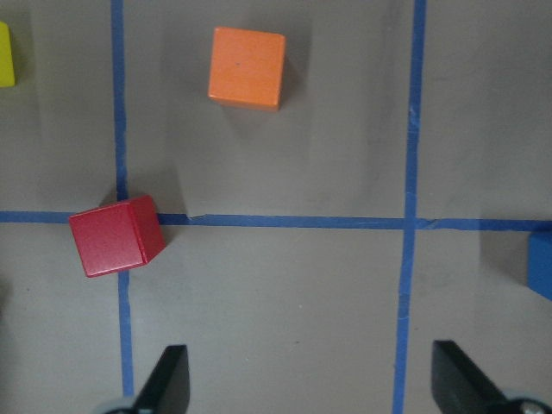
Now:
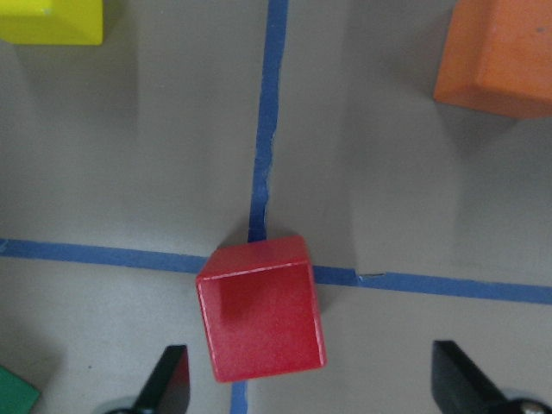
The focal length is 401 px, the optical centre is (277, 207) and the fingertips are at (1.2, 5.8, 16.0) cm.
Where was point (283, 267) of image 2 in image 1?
[115, 206]
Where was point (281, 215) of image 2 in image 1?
[136, 183]
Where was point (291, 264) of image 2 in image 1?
[119, 204]
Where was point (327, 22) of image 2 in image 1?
[151, 62]
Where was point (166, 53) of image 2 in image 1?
[54, 88]
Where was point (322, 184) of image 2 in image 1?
[159, 161]
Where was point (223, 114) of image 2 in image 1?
[93, 123]
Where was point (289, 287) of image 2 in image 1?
[121, 218]
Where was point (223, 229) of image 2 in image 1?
[100, 194]
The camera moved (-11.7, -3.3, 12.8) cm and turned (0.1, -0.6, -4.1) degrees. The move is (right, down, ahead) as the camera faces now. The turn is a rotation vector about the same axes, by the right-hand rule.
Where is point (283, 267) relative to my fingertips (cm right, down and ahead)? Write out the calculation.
In image 1: (115, 206)
Lens distortion: small
With the camera's turn undone = (115, 206) rotated by (-0.1, 0.6, 4.1) degrees = (120, 195)
Disparity in x = 120 - 283 = -163 px
Pixels from centre = 120 - 277 = -157 px
Depth = (focal length · move right - pixels from centre · move ahead) / disparity = (401 · (-11.7) - (-157) · 12.8) / (-163) = (-4691.7 - (-2009.6)) / (-163) = -2682.1 / (-163) = 16.5 cm
Right of the camera = (x - centre x) · depth / focal length = (283 - 277) · 16.5 / 401 = 0.2 cm
Down from the camera = (y - centre y) · depth / focal length = (267 - 207) · 16.5 / 401 = 2.5 cm
From the fingertips = (right, down, depth) - fingertips = (0.2, 2.5, 16.5) - (1.2, 5.8, 16.0) = (-1.0, -3.3, 0.5) cm
Between the fingers? no
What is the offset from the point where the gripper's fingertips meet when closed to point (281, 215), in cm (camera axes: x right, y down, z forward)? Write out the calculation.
In image 1: (136, 183)
Lens distortion: small
With the camera's turn undone = (136, 183) rotated by (-0.1, 0.6, 4.1) degrees = (143, 174)
Disparity in x = 143 - 281 = -138 px
Pixels from centre = 143 - 277 = -134 px
Depth = (focal length · move right - pixels from centre · move ahead) / disparity = (401 · (-11.7) - (-134) · 12.8) / (-138) = (-4691.7 - (-1715.2)) / (-138) = -2976.5 / (-138) = 21.6 cm
Right of the camera = (x - centre x) · depth / focal length = (281 - 277) · 21.6 / 401 = 0.2 cm
Down from the camera = (y - centre y) · depth / focal length = (215 - 207) · 21.6 / 401 = 0.4 cm
From the fingertips = (right, down, depth) - fingertips = (0.2, 0.4, 21.6) - (1.2, 5.8, 16.0) = (-1.0, -5.4, 5.6) cm
Between the fingers? no
